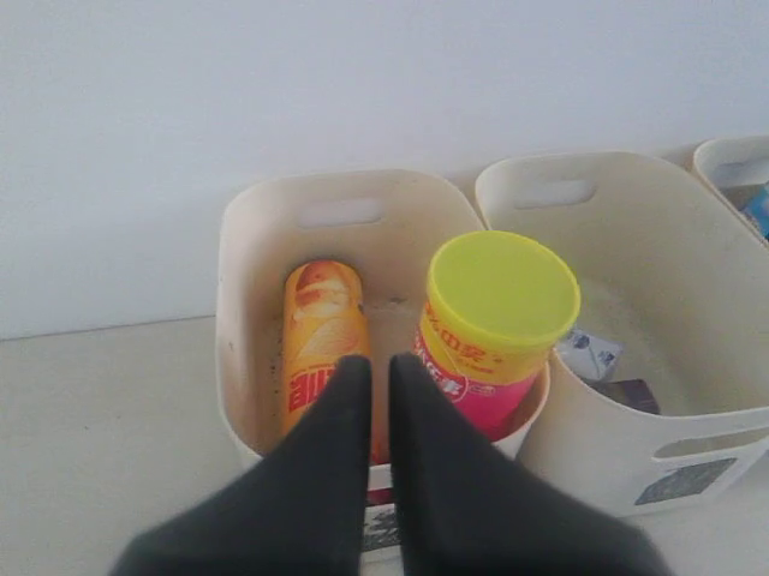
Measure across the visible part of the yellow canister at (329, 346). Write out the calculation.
Real size ≈ 6.4 cm
Edge pixels: (282, 346), (369, 346)
Size in pixels = 369 − 282 = 87 px
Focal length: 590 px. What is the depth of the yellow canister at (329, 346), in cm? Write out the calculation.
Distance from the camera = focal length × real size / size in pixels = 590 × 6.4 / 87 = 43.4 cm
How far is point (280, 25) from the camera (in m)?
0.367
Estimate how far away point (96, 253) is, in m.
0.460
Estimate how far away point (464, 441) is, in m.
0.082
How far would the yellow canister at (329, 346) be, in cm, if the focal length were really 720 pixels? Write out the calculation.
Distance from the camera = focal length × real size / size in pixels = 720 × 6.4 / 87 = 53.0 cm
